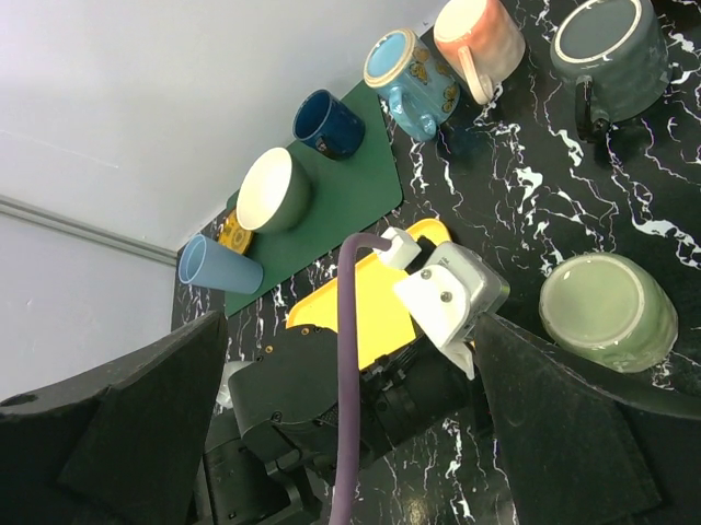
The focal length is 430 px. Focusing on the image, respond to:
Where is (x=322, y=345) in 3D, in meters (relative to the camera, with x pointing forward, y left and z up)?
(0.226, 0.017, -0.041)

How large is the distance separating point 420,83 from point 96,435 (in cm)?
55.1

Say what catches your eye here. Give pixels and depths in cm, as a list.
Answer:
- mug (609, 311): 30.9 cm

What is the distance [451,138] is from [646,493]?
1.855ft

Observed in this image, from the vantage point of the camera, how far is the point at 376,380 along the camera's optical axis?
274 mm

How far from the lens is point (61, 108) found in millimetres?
722

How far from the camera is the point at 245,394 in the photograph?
0.22 metres

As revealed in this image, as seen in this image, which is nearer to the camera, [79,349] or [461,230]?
[461,230]

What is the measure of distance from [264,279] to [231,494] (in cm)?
55.2

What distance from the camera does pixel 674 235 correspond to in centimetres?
37.0

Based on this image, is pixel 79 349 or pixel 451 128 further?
pixel 79 349

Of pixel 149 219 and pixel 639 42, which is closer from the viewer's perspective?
pixel 639 42

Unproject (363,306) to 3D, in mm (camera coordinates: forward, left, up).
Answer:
(595, -11, -55)

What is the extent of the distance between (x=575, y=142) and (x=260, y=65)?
512 millimetres

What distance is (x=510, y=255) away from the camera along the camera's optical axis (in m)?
0.47

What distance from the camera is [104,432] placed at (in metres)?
0.08

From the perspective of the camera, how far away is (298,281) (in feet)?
2.35

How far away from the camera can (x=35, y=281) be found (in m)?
0.86
